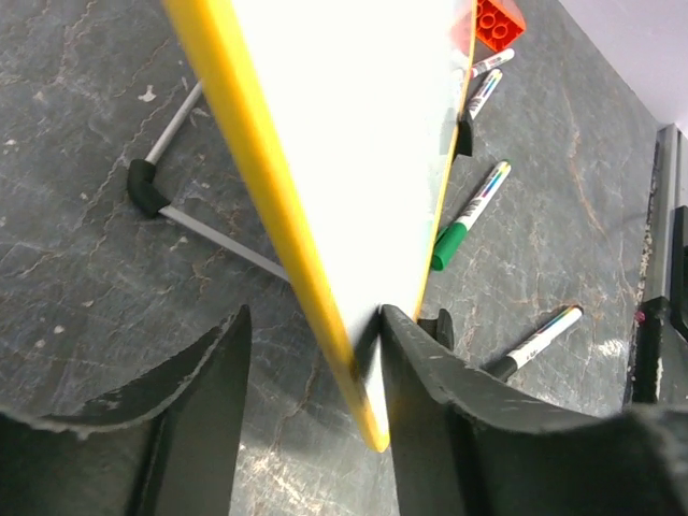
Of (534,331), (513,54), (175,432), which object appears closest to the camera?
(175,432)

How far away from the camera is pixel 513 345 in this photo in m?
0.297

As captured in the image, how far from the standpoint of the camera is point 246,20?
0.061 m

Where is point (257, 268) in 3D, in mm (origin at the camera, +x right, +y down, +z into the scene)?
(-40, 5, 215)

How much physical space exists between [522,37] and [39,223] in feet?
1.661

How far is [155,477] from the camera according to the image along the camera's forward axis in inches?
2.39

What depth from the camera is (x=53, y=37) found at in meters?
0.201

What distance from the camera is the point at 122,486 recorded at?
0.053 meters

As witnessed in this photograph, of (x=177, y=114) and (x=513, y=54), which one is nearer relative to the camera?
(x=177, y=114)

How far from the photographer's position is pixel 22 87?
185 millimetres

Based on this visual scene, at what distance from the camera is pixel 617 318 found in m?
0.384

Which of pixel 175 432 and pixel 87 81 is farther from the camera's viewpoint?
pixel 87 81

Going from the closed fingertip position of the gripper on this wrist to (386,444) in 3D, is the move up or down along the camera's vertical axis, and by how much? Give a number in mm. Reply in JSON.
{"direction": "down", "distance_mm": 51}

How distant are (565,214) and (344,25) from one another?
1.179 feet

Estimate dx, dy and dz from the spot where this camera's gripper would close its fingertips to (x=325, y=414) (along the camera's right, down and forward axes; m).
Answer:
(0.001, 0.050, 0.057)

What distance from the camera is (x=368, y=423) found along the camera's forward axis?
5.96 inches

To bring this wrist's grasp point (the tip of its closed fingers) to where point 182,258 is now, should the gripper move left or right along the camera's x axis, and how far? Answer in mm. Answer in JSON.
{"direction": "left", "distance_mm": 60}

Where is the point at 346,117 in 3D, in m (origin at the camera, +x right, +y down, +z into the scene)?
(0.000, -0.031, 0.102)

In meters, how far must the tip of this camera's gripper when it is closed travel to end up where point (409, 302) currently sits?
0.056

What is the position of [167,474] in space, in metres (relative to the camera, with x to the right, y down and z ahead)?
(-0.025, 0.031, 0.065)

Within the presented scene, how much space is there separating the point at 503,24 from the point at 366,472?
402 mm

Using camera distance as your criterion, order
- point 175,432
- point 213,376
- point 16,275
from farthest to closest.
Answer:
point 16,275, point 213,376, point 175,432

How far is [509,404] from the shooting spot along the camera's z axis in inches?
2.95

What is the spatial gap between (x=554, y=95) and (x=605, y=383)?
301mm

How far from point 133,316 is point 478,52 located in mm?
389

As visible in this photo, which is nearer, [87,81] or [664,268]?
[87,81]

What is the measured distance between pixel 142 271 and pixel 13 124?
7.7cm
